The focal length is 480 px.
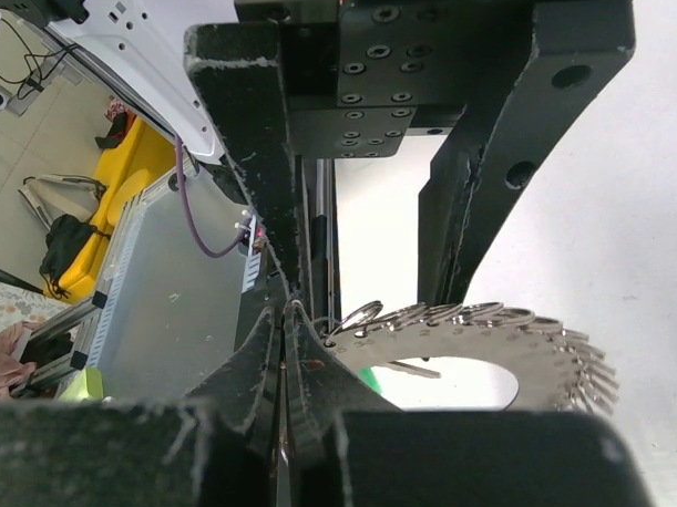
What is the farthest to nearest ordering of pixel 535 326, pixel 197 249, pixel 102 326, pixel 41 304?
pixel 41 304 → pixel 102 326 → pixel 197 249 → pixel 535 326

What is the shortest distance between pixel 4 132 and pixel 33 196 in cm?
41.2

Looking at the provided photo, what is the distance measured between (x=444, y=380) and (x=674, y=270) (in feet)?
0.545

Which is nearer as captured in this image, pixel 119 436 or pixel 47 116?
pixel 119 436

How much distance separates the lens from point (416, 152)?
544 mm

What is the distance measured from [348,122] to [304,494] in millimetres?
130

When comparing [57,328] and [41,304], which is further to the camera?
[41,304]

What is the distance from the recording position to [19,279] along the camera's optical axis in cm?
235.0

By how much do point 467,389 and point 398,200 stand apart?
223mm

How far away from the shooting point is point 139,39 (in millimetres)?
418

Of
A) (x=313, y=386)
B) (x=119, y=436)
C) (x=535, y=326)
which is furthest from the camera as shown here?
(x=535, y=326)

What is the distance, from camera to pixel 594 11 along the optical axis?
104 millimetres

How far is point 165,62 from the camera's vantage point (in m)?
0.447

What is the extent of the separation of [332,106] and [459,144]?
0.041 m

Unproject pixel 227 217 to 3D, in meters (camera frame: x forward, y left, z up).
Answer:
(0.727, 0.173, 0.056)

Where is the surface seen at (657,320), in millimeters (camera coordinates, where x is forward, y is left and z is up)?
(318, -197, -42)

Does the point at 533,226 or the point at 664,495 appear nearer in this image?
the point at 664,495

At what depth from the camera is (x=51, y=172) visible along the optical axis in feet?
8.799

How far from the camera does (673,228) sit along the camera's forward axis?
34.3cm

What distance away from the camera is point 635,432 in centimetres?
29.2

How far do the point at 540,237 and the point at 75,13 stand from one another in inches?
16.31

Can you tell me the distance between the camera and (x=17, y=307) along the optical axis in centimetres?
221.1

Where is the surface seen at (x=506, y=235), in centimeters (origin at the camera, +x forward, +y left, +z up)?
(41.6, -13.9, 1.5)
